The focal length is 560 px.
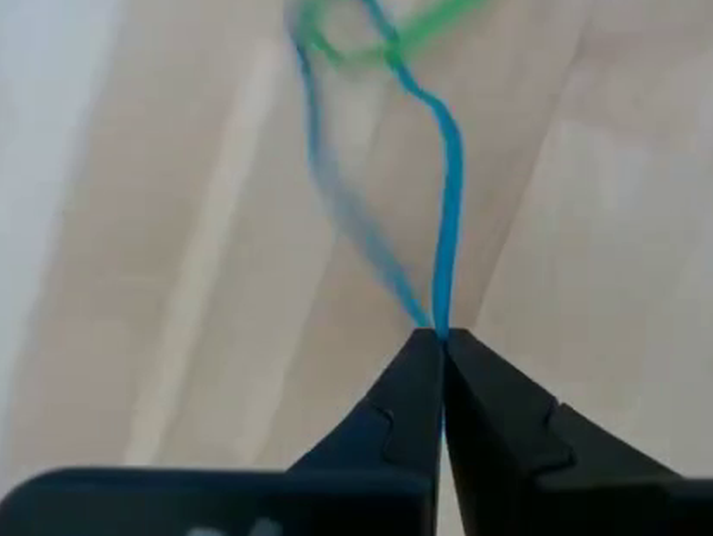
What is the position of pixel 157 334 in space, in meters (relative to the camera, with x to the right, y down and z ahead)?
(-0.062, 0.021, 0.176)

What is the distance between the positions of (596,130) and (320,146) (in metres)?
0.075

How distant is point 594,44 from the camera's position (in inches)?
5.64

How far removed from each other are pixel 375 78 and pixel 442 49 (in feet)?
0.066

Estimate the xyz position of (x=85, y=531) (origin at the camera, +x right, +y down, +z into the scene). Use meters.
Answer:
(-0.018, 0.017, 0.037)

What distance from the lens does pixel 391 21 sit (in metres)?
0.153

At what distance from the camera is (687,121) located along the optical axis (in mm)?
141

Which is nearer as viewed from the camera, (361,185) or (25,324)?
(361,185)

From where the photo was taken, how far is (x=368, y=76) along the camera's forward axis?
6.14 inches

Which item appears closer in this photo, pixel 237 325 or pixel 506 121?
pixel 506 121

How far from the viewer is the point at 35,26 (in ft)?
0.574

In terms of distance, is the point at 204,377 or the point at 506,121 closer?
the point at 506,121

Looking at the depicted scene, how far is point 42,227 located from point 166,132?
0.174 ft

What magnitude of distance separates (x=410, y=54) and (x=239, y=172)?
6.0 cm

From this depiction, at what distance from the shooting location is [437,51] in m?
0.151

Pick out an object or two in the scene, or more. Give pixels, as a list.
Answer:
- blue rubber band (451,182)
- green rubber band (416,2)

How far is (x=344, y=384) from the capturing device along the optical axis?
0.544 ft

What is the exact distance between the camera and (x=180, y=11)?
0.542ft
